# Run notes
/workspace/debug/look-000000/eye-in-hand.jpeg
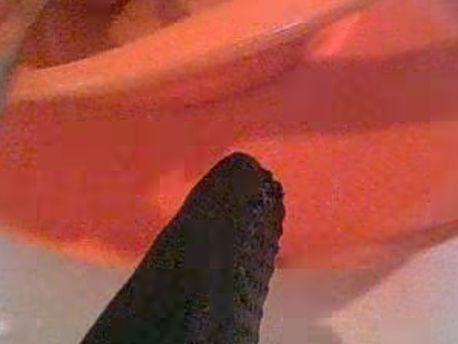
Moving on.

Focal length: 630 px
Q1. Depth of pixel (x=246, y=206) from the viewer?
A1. 8.6 cm.

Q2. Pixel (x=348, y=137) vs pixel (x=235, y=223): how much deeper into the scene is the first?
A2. 7.0 cm.

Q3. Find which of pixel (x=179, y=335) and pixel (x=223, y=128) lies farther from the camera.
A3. Pixel (x=223, y=128).

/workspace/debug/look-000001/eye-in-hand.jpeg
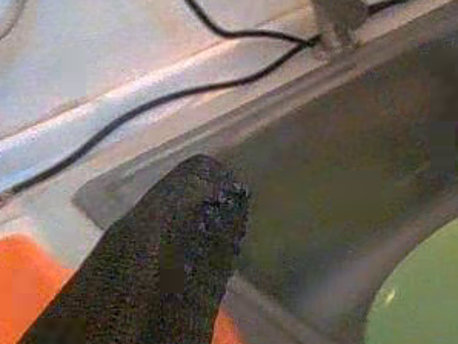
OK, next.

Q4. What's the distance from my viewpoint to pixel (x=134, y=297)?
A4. 7.1 cm.

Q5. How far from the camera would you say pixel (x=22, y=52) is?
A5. 48.3 cm.

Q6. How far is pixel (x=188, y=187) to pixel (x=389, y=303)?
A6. 42.6 cm.

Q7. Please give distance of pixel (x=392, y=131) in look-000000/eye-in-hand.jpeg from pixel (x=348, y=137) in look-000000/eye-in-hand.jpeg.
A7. 1.1 cm.

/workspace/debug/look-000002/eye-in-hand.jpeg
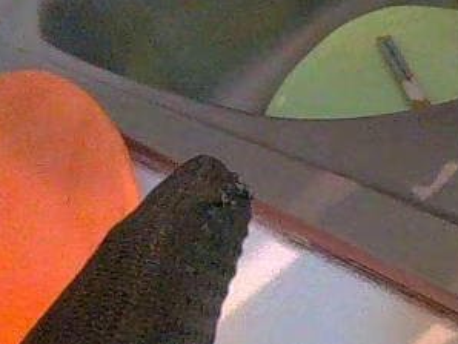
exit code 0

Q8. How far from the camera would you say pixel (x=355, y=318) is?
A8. 14.9 cm.

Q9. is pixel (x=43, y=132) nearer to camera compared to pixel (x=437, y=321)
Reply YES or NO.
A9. NO.

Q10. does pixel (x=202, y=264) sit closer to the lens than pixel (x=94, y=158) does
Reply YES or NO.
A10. YES.

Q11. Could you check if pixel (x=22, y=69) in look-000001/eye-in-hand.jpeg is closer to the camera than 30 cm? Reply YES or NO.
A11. NO.

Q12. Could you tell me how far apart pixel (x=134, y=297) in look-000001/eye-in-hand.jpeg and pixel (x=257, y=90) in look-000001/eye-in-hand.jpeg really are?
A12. 47.1 cm.

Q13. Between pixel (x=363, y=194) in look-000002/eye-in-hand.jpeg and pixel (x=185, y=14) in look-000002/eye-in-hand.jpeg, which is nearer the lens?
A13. Pixel (x=363, y=194) in look-000002/eye-in-hand.jpeg.

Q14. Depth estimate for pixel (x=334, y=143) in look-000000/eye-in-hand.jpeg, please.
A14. 15.2 cm.

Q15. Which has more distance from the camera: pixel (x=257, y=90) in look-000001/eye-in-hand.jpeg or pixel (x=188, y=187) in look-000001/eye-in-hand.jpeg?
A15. Pixel (x=257, y=90) in look-000001/eye-in-hand.jpeg.

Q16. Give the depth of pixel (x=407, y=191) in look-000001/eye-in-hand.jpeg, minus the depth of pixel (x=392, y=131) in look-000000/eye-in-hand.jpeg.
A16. 40.4 cm.

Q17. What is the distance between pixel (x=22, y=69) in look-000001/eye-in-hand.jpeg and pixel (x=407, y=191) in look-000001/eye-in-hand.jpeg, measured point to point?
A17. 33.4 cm.

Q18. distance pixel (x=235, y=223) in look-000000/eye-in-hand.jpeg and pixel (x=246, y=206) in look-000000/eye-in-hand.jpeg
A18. 0.5 cm.

